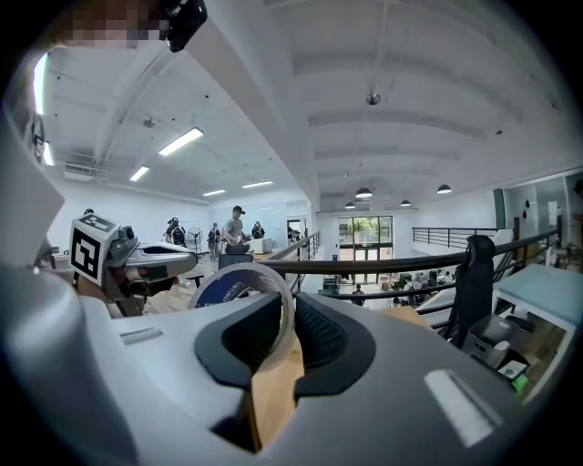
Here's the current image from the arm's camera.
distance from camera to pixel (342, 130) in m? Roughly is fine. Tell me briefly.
I'd estimate 3.2 m.
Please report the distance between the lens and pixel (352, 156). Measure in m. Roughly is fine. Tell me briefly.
The camera is 4.4 m from pixel (352, 156).
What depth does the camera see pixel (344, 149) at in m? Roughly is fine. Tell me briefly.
4.1 m, roughly.
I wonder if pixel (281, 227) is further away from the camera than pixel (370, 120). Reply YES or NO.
YES
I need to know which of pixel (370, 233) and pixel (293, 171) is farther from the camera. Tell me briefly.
Pixel (370, 233) is further away.
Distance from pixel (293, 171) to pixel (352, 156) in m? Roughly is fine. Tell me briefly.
Around 3.5 m, point to point.
